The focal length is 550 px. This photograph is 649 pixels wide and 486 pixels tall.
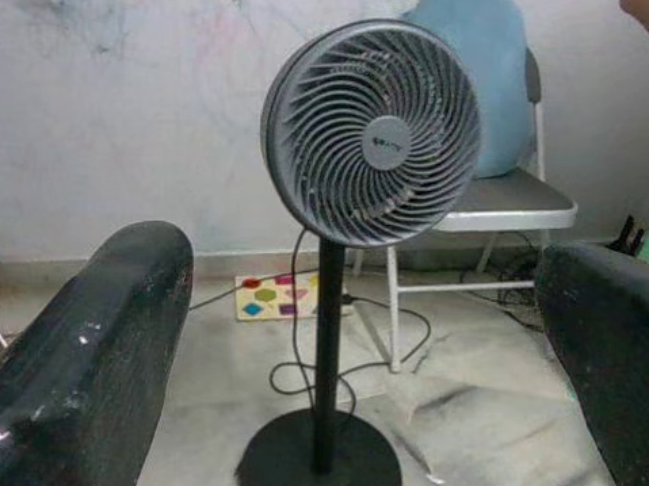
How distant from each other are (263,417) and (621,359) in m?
1.069

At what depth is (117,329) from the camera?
0.066 metres

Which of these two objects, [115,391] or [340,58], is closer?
[115,391]

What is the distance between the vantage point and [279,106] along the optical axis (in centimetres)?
57.3

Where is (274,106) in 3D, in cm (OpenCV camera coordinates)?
(-5.3, -14.5, 58.2)

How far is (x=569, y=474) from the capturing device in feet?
3.357

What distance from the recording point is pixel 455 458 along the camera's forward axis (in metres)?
1.037

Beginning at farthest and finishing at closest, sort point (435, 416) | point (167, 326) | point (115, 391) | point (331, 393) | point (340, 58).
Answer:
point (435, 416) → point (331, 393) → point (340, 58) → point (167, 326) → point (115, 391)

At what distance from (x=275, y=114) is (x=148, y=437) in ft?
1.711

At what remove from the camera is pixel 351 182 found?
62.8 cm

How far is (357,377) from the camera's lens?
3.927 ft

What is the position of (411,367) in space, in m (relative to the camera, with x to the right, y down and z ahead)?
(0.192, 0.276, 1.234)

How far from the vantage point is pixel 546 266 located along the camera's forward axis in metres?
0.101

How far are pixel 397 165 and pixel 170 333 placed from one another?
0.563 m

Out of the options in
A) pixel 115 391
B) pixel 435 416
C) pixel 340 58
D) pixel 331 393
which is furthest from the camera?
pixel 435 416

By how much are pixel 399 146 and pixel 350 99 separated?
0.254 feet

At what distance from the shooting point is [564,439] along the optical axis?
1.093m

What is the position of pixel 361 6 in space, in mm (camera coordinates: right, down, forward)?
(84, -546, 1250)

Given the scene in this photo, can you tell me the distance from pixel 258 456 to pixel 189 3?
93.6 centimetres

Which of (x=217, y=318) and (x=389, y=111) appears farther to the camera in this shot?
(x=217, y=318)

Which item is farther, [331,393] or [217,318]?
[217,318]

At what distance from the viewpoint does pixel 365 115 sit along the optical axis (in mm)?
603

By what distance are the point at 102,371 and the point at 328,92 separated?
0.549 meters
